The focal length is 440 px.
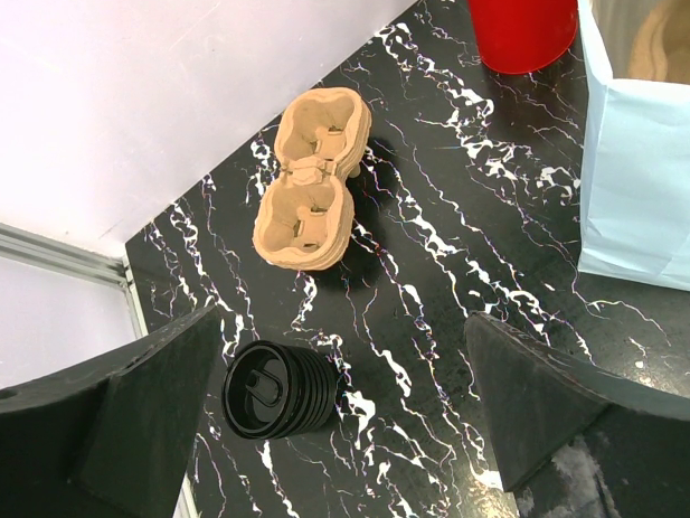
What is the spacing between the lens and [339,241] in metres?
0.46

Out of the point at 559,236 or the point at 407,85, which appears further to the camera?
the point at 407,85

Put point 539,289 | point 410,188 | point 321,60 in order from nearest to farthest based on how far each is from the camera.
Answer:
point 539,289 < point 410,188 < point 321,60

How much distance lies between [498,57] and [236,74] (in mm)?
315

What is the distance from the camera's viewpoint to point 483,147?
480 mm

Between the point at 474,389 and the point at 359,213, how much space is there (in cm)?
23.6

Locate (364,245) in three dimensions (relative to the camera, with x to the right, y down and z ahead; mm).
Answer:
(22, -15, 507)

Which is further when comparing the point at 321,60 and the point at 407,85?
the point at 321,60

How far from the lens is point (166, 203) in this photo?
666 mm

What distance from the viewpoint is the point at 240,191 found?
617mm

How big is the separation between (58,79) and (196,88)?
0.476 feet

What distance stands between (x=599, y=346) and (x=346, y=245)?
256mm

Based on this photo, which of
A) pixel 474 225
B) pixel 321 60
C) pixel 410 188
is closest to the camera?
pixel 474 225

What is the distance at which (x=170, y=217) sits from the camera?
664mm

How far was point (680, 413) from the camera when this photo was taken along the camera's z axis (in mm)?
65

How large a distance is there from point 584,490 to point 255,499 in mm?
472

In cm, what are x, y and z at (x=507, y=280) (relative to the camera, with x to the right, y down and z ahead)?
(15.9, 2.1, 42.7)

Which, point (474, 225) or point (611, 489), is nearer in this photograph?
point (611, 489)

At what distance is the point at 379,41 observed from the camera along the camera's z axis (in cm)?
59.1

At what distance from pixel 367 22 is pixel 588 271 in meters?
0.42

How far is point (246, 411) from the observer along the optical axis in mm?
420

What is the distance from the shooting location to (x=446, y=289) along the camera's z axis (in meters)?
0.45

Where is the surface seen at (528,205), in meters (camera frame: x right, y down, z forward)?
(0.186, -0.054, 0.440)
